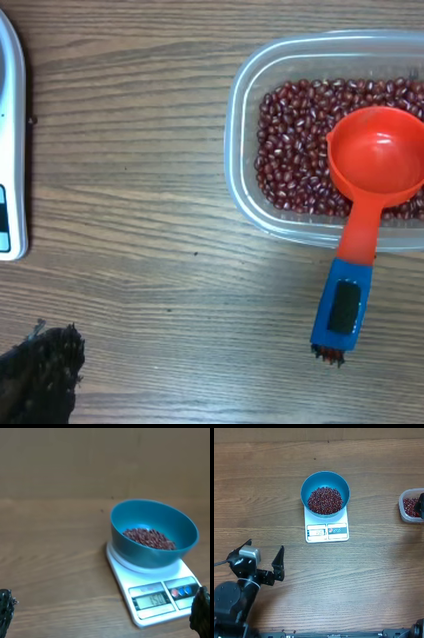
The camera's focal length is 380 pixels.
planar gripper move to the red scoop at (382, 153): 0.072 m to the right / 0.001 m up
jaw tips to the red scoop at (382, 153) forward along the approach axis: 0.172 m
